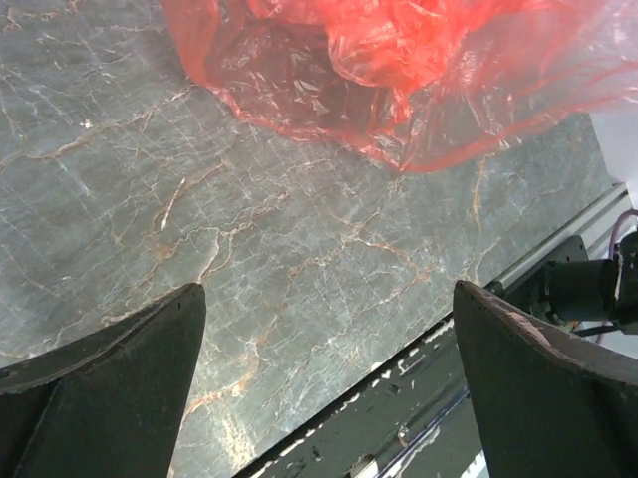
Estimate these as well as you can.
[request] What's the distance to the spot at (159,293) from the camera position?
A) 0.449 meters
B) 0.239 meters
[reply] B
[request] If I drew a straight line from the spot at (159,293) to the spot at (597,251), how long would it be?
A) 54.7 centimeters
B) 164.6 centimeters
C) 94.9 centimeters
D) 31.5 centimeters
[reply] A
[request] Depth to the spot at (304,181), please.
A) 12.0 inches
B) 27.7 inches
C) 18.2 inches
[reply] A
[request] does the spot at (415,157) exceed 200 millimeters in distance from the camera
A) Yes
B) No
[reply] A
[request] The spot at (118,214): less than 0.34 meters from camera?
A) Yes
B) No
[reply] A
